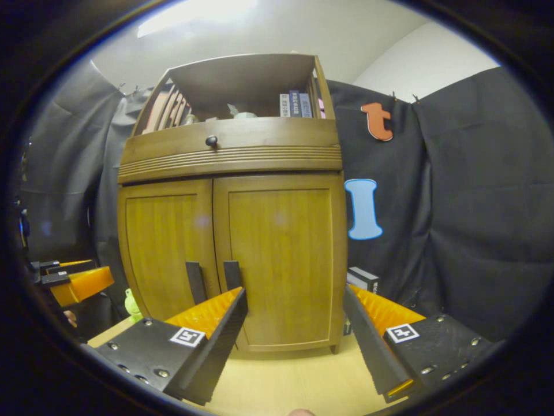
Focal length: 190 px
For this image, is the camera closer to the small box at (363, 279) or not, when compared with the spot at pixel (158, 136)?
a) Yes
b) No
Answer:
b) No
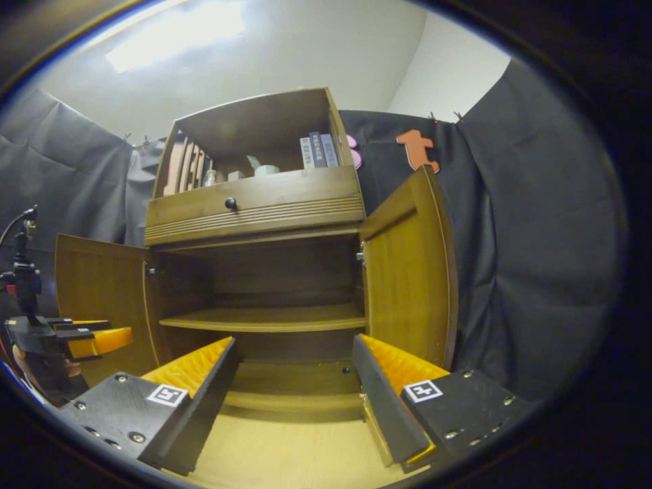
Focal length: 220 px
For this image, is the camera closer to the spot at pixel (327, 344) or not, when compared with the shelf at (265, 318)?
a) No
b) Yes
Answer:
a) No
